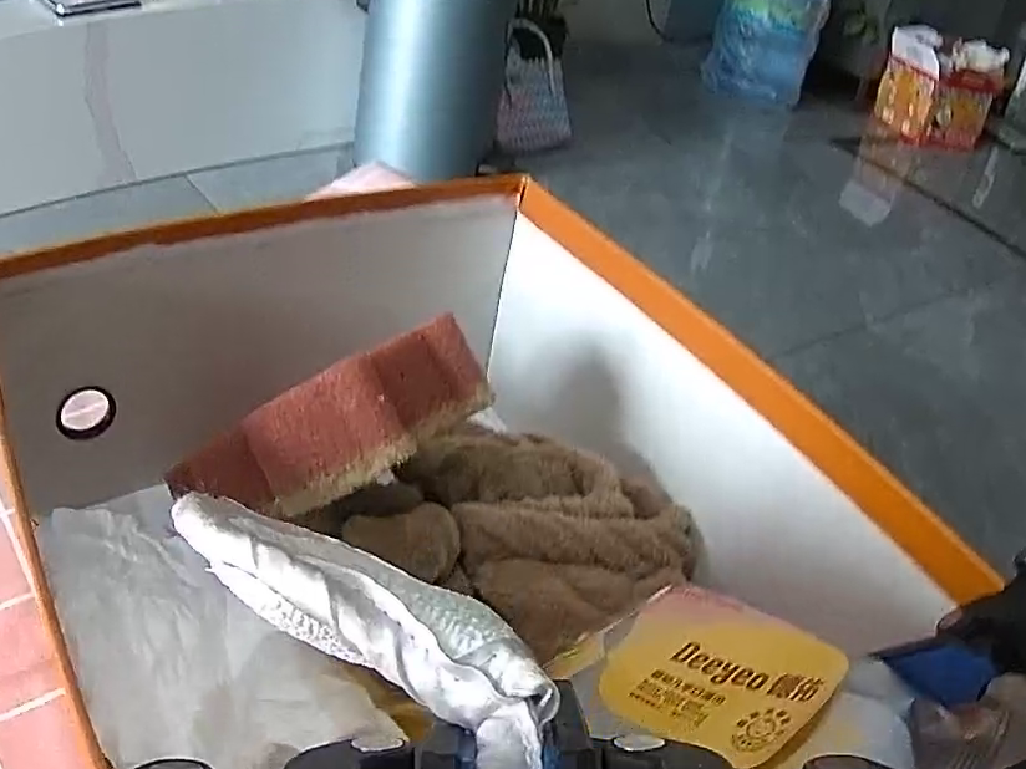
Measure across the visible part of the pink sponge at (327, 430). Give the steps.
Actual size ≈ 3.0 cm
Edges: (301, 384), (360, 486)
Apparent size = √((360 − 301)² + (486 − 384)²) = 118 px
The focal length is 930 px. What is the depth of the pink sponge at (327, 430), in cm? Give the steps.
Distance from the camera = focal length × actual size / apparent size = 930 × 3.0 / 118 = 23.6 cm
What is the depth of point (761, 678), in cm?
20.8
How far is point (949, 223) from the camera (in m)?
1.859
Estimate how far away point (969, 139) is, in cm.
234.7
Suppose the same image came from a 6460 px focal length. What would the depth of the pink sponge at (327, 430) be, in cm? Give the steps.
Distance from the camera = focal length × actual size / apparent size = 6460 × 3.0 / 118 = 164.2 cm
